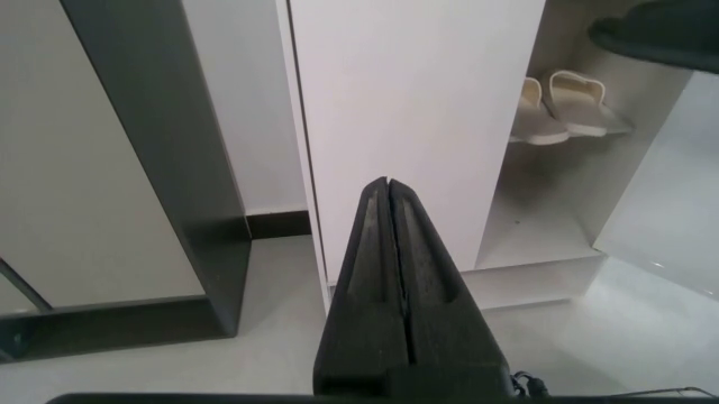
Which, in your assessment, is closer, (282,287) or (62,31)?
(62,31)

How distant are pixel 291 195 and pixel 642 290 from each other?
2.783 feet

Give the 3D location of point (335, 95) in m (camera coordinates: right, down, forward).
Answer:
(-0.025, -0.133, 0.442)

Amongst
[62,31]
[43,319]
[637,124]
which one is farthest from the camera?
[43,319]

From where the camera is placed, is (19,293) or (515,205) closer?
(19,293)

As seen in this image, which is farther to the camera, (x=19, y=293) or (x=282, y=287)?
(x=282, y=287)

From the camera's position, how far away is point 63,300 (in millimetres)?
644

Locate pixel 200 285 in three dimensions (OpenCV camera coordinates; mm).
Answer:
(-275, 138, 656)

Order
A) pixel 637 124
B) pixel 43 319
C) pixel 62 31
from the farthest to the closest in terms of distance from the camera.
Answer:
1. pixel 43 319
2. pixel 637 124
3. pixel 62 31

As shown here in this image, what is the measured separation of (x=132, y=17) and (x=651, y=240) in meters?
0.873

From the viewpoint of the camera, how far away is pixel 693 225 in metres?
0.592

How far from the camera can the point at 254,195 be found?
920 millimetres

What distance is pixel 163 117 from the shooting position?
53.5 cm

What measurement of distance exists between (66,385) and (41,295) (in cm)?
21.5

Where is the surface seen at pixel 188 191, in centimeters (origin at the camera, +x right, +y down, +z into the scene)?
(-27.3, -2.6, 60.5)

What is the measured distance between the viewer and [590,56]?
683 mm

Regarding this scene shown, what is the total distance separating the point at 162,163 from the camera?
0.521 m

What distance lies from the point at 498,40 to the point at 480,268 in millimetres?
425

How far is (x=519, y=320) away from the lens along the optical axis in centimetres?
79.5

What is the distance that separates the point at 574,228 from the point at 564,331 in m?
0.219

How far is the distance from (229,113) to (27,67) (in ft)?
1.304

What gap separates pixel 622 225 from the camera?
0.663 metres

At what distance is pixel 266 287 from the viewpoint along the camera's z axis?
87.6 centimetres
